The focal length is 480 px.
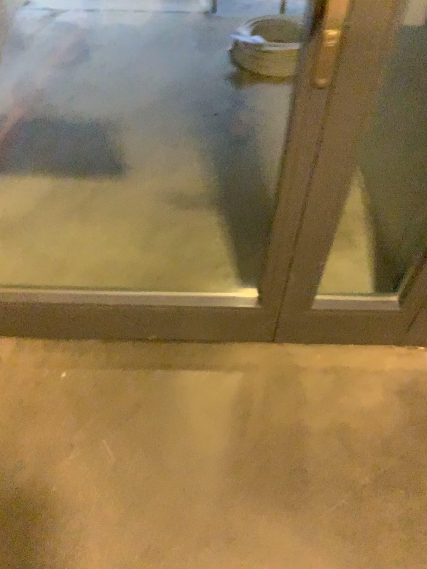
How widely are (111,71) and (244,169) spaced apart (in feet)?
3.61

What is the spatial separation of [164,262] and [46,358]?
21.0 inches

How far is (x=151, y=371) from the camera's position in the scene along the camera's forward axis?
4.87 ft

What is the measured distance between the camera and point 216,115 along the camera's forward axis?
2389mm

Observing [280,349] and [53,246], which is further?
[53,246]

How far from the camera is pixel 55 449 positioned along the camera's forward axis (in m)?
1.32

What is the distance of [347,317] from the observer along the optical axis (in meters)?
1.46

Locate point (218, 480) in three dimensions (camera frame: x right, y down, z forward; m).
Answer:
(0.01, 0.54, 1.28)

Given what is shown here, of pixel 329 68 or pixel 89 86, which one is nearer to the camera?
pixel 329 68

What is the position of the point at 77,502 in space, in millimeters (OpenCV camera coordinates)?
(-345, 574, 1228)

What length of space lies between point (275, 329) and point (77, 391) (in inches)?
24.8

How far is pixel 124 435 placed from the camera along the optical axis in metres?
1.35

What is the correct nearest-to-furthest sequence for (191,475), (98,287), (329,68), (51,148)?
1. (329,68)
2. (191,475)
3. (98,287)
4. (51,148)

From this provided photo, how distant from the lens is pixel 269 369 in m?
1.50

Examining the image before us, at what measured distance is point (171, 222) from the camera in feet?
6.27

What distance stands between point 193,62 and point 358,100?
2.08 metres

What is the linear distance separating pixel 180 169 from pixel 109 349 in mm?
941

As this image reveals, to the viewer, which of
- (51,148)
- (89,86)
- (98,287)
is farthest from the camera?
(89,86)

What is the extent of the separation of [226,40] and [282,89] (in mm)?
605

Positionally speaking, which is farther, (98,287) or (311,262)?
(98,287)

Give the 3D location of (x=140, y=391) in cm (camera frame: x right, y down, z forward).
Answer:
(-22, 34, 144)

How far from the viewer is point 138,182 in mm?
2059

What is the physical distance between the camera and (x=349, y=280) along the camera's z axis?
175cm
